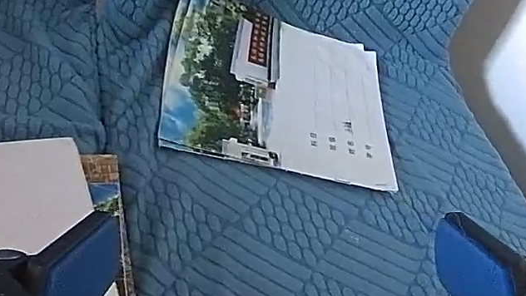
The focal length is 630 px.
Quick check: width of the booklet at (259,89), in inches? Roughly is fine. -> Close to 8 in.
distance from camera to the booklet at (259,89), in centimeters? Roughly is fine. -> Close to 52 cm.
